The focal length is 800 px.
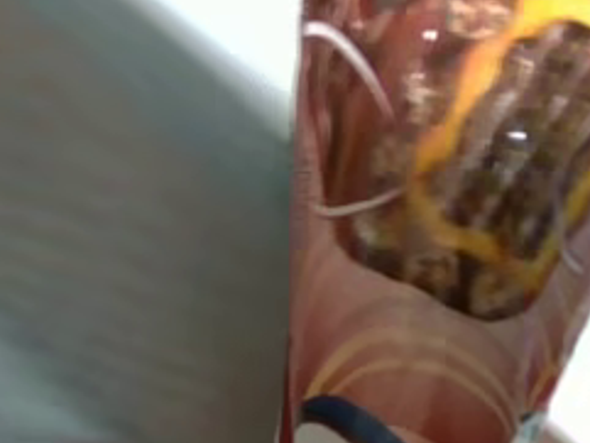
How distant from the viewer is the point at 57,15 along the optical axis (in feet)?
1.084

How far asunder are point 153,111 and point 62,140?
5.8 centimetres

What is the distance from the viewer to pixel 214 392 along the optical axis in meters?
0.396

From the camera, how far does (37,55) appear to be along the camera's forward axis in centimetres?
34.6

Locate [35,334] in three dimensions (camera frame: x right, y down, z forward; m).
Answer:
(-0.142, 0.063, 0.450)

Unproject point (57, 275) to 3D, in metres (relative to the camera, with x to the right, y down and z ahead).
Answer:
(-0.119, 0.028, 0.414)

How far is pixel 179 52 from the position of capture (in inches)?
12.34

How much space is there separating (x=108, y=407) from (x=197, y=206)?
6.44 inches

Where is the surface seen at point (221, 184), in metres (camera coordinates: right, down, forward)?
(-0.029, -0.014, 0.327)

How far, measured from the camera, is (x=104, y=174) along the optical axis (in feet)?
1.178

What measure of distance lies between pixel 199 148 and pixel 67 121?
6.9cm

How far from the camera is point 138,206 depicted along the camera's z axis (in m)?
0.358

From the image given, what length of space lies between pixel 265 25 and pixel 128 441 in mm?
317

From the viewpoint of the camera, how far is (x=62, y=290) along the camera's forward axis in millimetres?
416

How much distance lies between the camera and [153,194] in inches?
13.73

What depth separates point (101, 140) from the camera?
1.149 feet
